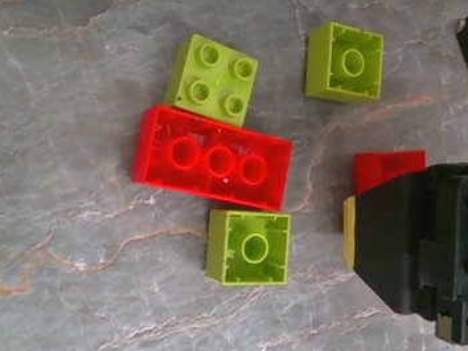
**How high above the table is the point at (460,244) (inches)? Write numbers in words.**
Four inches.

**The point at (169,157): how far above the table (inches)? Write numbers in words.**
One inch.

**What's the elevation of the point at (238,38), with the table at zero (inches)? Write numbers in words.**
Zero inches.

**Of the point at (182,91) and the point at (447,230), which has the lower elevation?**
The point at (182,91).

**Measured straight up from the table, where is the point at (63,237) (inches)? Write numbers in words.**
Zero inches.

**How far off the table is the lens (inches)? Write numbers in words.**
Nine inches.

